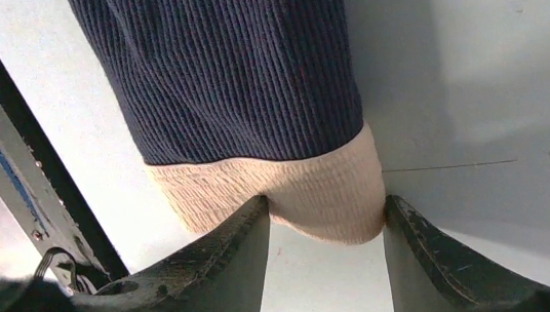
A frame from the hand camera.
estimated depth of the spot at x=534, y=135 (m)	0.107
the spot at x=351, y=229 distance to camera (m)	0.143
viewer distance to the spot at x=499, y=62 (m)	0.103
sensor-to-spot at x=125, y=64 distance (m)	0.145
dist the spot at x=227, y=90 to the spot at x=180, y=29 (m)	0.021
